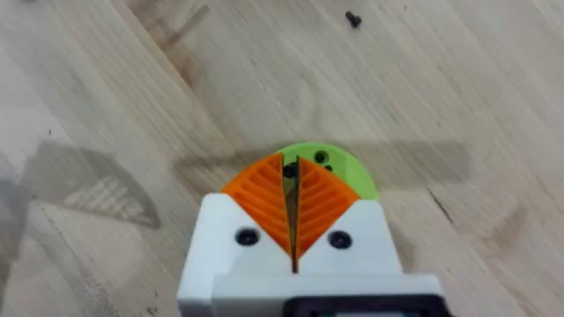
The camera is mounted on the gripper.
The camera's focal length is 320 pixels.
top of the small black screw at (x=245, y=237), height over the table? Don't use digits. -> twelve centimetres
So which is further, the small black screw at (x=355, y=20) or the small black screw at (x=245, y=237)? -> the small black screw at (x=355, y=20)
